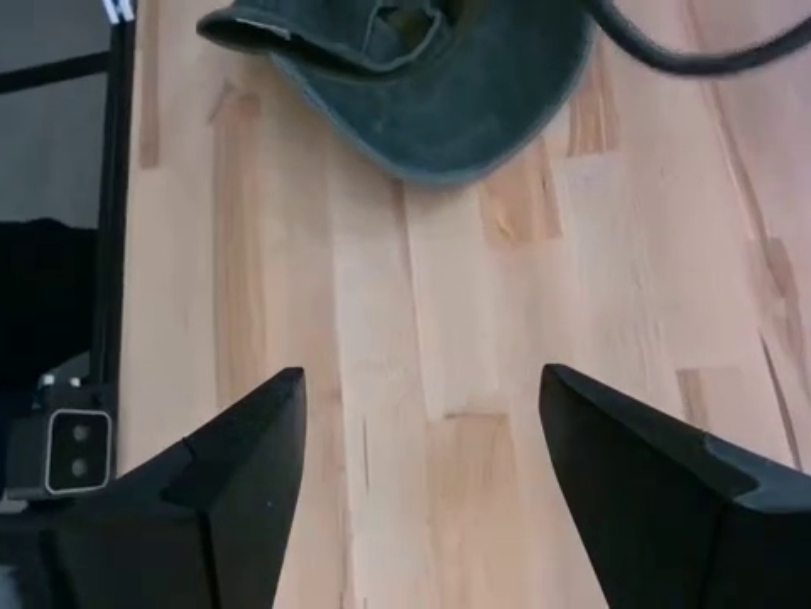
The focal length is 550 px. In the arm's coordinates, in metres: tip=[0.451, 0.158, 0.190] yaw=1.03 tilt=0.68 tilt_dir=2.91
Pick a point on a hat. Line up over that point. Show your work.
Hat: pixel (440, 78)
Going straight down, the gripper lands at: (494, 442)
Error right in the picture ≈ -0.020 m
Error up in the picture ≈ 0.213 m
Picture right, in the arm's axes = (cos(yaw), sin(yaw)) = (cos(1.03), sin(1.03)) = (0.515, 0.857)
Picture up, in the arm's axes = (-sin(yaw), cos(yaw)) = (-0.857, 0.515)
Move = error right × picture right + error up × picture up = -0.020 × (0.515, 0.857) + 0.213 × (-0.857, 0.515) = (-0.193, 0.093) m
Goal = tip + move = (0.451, 0.158) + (-0.193, 0.093) = (0.258, 0.251) m
Distance to move = √((-0.193)² + 0.093²) = 0.214 m
Already lined up (within 0.02 m)? 0.214 ≥ 0.02, so no
